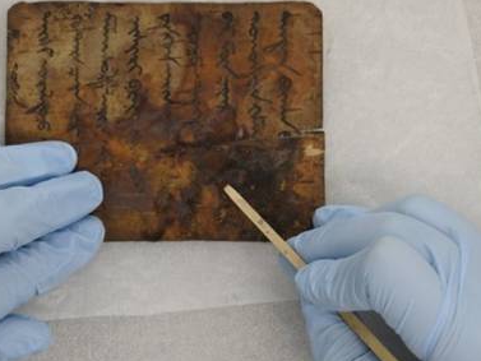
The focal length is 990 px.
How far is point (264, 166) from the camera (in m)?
0.464
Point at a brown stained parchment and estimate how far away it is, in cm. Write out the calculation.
Pixel: (177, 109)
Edges: (9, 60), (323, 152)
Apparent size = √((323 - 9)² + (152 - 60)²) = 327 px
Real size ≈ 15.4 cm
Depth = focal length · real size / apparent size = 990 · 15.4 / 327 = 46.6 cm
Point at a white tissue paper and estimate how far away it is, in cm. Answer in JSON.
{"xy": [364, 77], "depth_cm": 48.6}
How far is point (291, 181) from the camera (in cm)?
46.5
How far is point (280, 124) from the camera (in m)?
0.466
